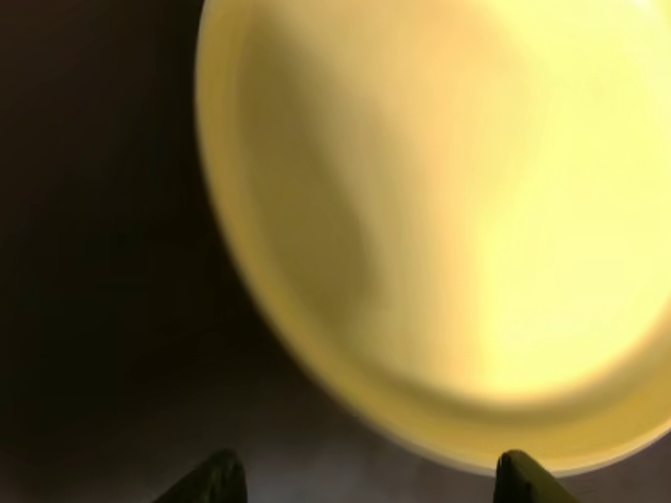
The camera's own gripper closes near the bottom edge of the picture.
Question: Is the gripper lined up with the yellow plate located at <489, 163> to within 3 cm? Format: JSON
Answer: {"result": false}

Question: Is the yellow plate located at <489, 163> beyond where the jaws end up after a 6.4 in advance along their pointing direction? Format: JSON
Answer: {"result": false}

